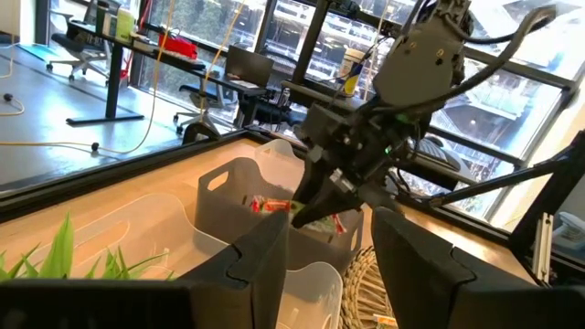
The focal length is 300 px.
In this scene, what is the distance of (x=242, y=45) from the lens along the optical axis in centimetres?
352.5

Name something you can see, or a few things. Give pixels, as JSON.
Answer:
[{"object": "red wrapper", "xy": [271, 206]}]

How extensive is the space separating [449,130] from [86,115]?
388.2cm

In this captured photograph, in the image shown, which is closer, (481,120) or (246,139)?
(246,139)

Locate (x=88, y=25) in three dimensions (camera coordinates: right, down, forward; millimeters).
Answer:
(-1650, -1138, 2334)

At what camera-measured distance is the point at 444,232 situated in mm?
659

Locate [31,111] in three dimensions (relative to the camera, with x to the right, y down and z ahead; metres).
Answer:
(-2.316, -0.499, 2.574)

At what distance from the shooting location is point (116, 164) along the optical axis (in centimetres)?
42.4

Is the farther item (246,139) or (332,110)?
(332,110)

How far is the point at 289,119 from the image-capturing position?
9.711 feet

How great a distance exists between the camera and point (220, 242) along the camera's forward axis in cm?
33.8

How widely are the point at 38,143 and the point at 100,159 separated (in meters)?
0.418

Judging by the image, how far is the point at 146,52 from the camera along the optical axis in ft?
7.032

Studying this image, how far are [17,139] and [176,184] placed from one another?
244.6 cm

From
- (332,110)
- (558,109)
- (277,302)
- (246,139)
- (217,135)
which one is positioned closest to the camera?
(277,302)

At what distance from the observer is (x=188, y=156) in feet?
1.877

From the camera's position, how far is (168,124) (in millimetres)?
3357

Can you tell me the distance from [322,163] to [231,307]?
11.73 inches
